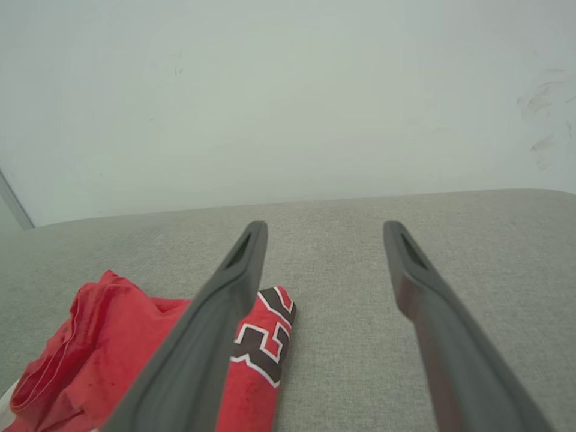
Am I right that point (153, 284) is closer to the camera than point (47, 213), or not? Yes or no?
Yes

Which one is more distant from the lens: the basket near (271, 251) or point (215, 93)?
No basket visible

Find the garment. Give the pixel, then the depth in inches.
(119, 354), 9.3 inches

